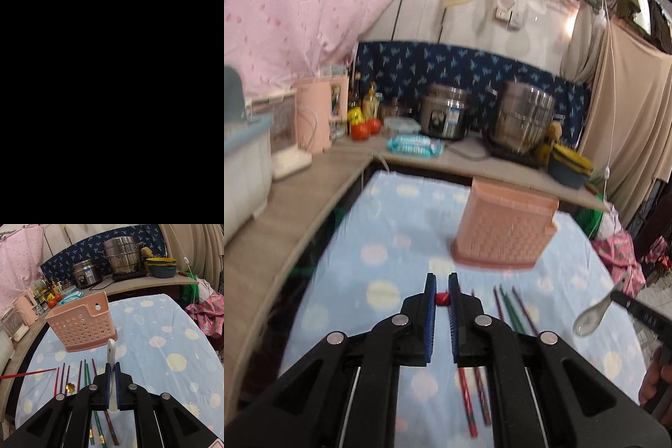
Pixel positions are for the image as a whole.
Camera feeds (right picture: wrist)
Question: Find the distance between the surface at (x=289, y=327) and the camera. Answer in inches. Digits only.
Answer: 8.6

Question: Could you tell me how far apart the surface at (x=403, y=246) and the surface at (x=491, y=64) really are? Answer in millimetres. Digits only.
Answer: 1122

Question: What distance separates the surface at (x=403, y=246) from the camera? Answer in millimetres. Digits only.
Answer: 388

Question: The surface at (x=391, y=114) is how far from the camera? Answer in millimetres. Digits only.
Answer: 980

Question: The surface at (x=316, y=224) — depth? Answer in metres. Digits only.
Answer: 0.329

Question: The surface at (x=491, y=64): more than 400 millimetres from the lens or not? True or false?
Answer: true

